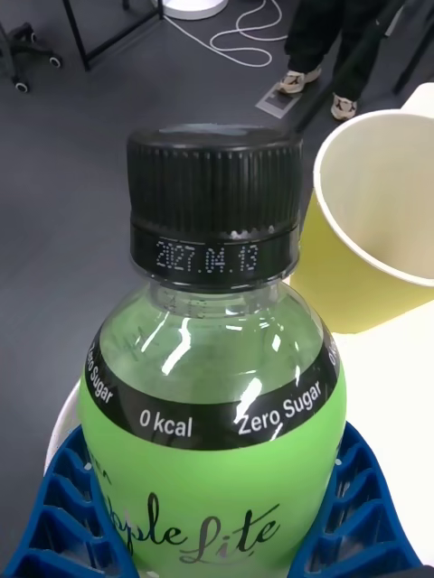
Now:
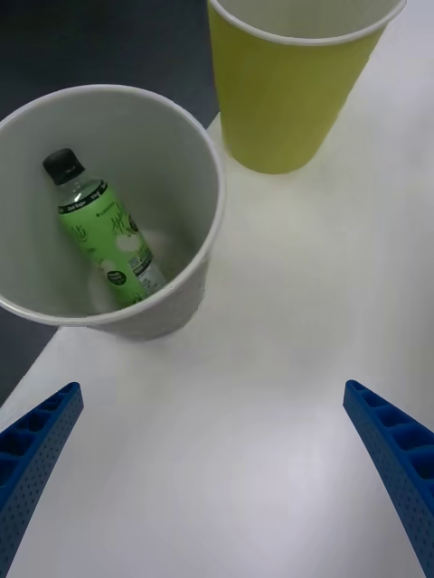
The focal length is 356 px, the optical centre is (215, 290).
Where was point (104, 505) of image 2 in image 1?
out of view
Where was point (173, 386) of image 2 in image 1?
out of view
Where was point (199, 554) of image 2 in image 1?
out of view
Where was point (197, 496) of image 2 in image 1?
out of view
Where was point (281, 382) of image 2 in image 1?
out of view
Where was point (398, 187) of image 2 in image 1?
out of view
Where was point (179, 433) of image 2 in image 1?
out of view
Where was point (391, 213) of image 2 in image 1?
out of view
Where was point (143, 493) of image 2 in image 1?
out of view
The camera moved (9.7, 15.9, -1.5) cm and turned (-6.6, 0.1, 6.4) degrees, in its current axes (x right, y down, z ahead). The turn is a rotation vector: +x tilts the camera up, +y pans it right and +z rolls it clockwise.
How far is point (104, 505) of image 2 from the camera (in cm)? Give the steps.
Match in image 1: out of view, so can't triangulate
Depth by eye ≈ 41.1 cm
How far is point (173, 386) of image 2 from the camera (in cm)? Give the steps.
Match in image 1: out of view, so can't triangulate
Depth by eye ≈ 44.9 cm
